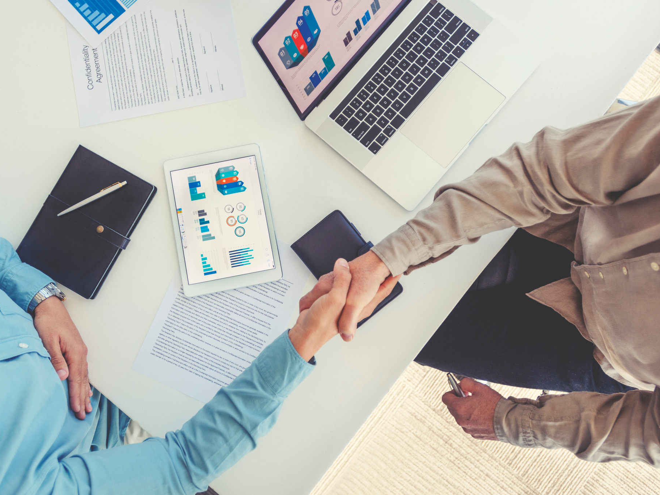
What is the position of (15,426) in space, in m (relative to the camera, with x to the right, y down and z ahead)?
(-0.52, 0.30, 0.68)

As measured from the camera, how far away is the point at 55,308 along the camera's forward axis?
31.2 inches

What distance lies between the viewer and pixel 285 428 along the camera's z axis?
752mm

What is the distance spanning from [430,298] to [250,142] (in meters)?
0.46

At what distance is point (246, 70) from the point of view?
2.64 feet

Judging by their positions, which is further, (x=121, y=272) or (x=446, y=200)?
(x=121, y=272)

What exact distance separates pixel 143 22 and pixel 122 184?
0.33 m

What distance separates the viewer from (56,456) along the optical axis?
71 cm

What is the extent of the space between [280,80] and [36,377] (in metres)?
0.69

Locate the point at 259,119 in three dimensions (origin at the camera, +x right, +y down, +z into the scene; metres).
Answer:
(-0.14, -0.25, 0.80)

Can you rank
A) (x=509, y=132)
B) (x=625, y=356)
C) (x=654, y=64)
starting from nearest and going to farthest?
(x=625, y=356), (x=509, y=132), (x=654, y=64)

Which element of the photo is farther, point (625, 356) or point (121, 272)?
point (121, 272)

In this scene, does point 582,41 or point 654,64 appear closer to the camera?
point 582,41

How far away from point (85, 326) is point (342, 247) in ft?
1.75

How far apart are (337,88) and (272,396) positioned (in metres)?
0.56

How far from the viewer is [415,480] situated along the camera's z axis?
139cm

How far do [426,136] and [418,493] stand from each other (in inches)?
48.7

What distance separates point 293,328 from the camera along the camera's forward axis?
692mm

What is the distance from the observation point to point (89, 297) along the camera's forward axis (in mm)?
795

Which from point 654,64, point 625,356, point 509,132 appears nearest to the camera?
point 625,356

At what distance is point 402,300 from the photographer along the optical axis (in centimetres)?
75

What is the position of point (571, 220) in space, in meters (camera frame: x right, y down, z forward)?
(0.47, -0.05, 0.77)

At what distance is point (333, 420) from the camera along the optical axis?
75 centimetres
